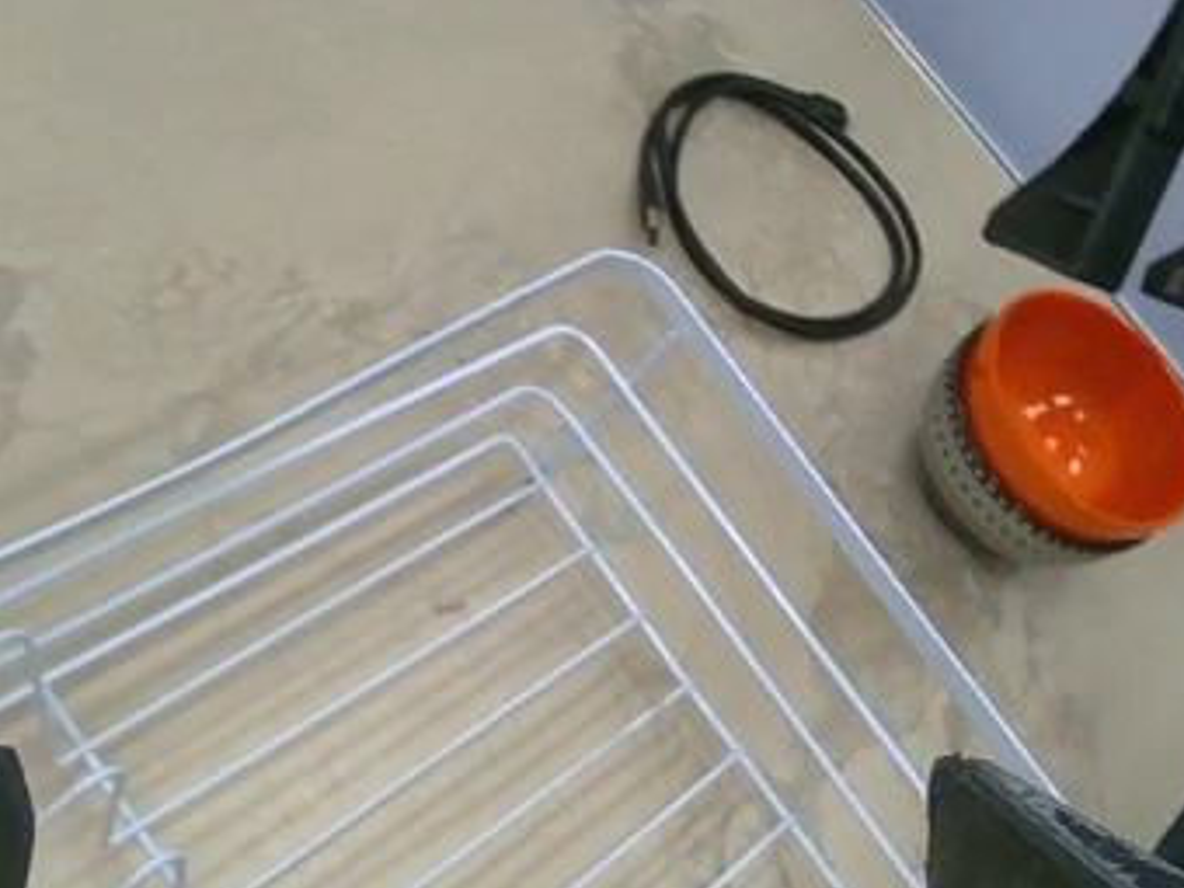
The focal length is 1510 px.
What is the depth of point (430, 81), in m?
0.642
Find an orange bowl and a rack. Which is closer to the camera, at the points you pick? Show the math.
Orange bowl: at (1084, 423), depth: about 65.3 cm
Rack: at (478, 691), depth: about 52.8 cm
Compare the depths: 52.8 < 65.3
Answer: rack
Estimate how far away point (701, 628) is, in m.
0.580
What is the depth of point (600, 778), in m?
0.534
